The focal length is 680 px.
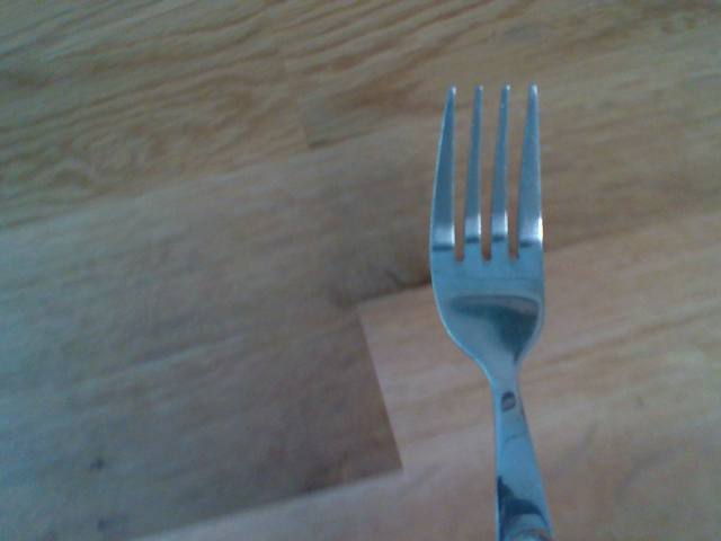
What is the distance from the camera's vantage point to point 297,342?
0.193 m

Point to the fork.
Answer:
(497, 315)

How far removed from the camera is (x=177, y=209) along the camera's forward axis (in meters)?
0.199

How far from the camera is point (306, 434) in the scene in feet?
0.623

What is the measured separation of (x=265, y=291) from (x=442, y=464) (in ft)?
0.226

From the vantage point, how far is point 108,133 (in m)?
0.203

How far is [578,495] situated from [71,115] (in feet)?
0.591

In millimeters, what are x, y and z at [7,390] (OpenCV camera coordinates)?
(-100, 36, 194)

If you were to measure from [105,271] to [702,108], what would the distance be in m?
0.178

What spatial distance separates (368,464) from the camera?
188 mm

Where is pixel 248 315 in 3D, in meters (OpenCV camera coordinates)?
(-0.032, 0.015, 0.195)

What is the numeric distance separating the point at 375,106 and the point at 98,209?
0.086 metres

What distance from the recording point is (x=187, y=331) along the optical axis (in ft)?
0.638

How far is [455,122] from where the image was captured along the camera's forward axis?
0.656 ft

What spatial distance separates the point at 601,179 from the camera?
0.644 ft
